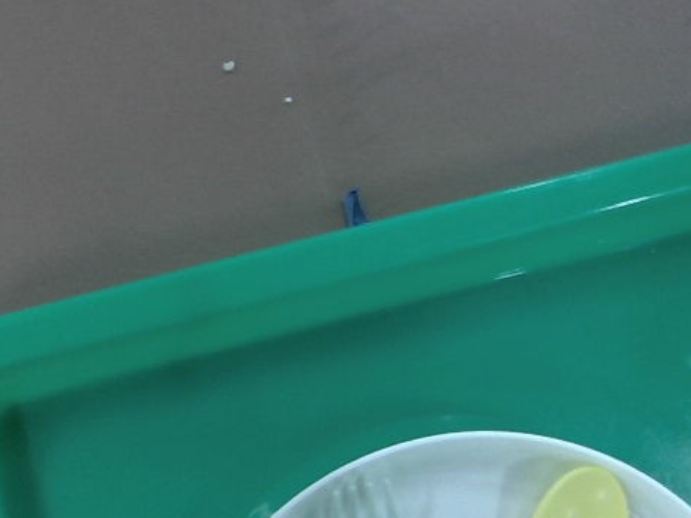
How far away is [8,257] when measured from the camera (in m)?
0.22

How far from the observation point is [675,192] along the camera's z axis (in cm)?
20.4

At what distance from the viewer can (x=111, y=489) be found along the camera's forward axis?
8.35 inches

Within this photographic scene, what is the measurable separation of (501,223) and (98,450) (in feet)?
0.47

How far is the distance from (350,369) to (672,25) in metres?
0.17

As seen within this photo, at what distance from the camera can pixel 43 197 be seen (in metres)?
0.23

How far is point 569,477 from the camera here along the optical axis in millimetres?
205

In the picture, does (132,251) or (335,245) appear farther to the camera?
(132,251)

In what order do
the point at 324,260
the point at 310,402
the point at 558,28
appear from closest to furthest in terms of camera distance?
the point at 324,260, the point at 310,402, the point at 558,28

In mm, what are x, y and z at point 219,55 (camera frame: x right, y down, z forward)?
(-43, -70, 234)

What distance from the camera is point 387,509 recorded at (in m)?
0.21

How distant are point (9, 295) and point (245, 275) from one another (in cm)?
8.7

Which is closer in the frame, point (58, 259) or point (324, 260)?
point (324, 260)

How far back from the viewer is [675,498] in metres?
0.20

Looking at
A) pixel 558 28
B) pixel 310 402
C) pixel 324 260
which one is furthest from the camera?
pixel 558 28

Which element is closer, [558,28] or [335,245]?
[335,245]

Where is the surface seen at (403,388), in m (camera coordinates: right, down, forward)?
(0.019, 0.043, 0.224)

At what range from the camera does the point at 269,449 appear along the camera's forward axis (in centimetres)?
21.8

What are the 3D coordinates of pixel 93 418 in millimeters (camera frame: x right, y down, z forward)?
(-79, 50, 213)

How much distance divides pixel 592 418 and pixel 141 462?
147mm

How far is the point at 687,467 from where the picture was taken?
22.8 cm

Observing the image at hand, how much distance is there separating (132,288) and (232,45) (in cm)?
9.8

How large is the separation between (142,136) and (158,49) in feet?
0.10
